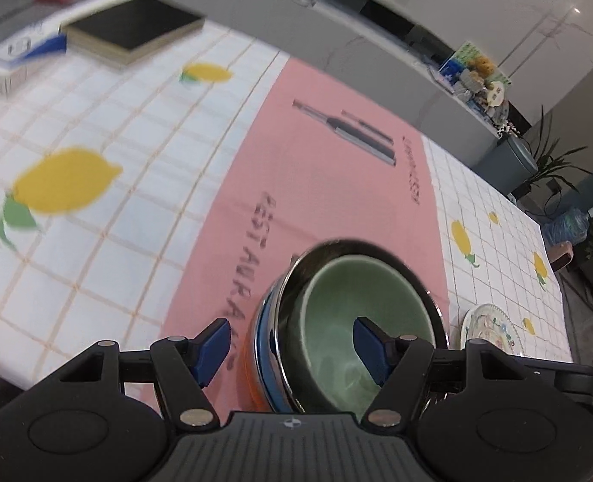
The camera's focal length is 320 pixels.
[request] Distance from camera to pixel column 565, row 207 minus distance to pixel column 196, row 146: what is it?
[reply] 165.3 cm
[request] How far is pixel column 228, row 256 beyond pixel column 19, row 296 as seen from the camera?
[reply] 10.0 cm
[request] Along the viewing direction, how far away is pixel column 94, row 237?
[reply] 21.2 cm
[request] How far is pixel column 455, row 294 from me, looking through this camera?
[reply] 38.1 cm
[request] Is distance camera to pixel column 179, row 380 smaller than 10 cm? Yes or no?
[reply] Yes
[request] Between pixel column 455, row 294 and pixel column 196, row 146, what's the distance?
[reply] 36.1 cm
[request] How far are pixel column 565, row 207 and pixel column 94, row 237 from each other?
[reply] 298.3 cm
